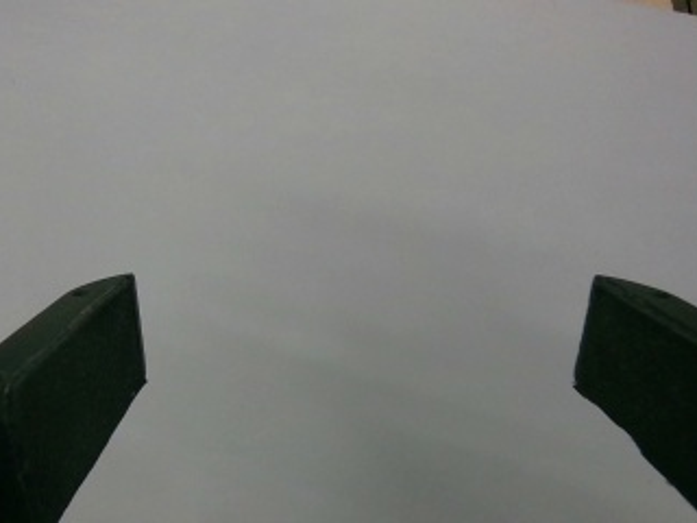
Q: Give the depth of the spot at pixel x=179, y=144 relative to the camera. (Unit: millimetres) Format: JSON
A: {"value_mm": 205}
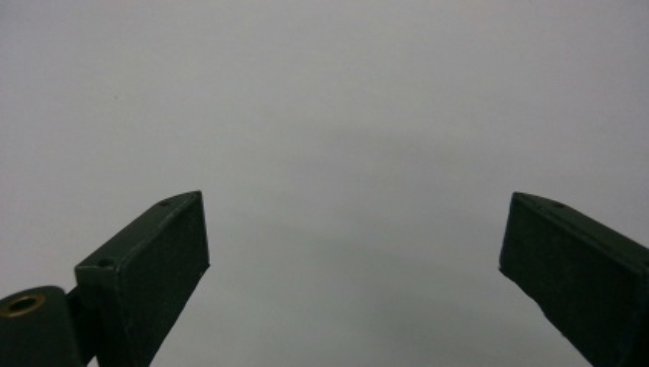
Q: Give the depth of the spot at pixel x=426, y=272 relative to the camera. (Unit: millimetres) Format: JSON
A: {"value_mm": 142}
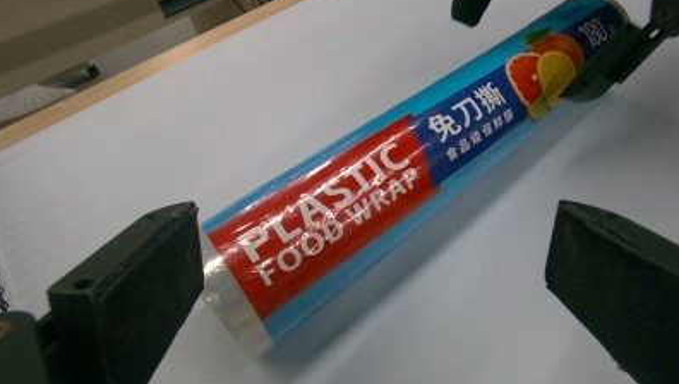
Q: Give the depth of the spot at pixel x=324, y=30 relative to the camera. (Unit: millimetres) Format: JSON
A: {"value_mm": 404}
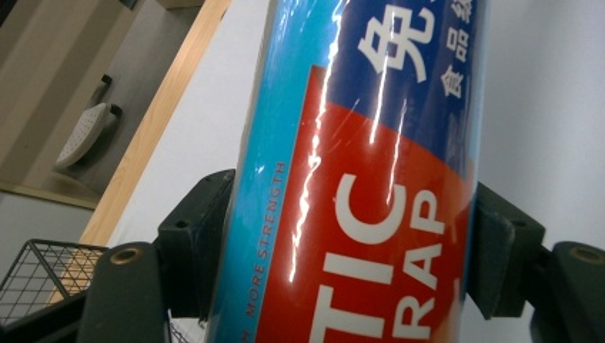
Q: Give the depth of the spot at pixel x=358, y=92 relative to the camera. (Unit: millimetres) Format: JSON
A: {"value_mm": 63}
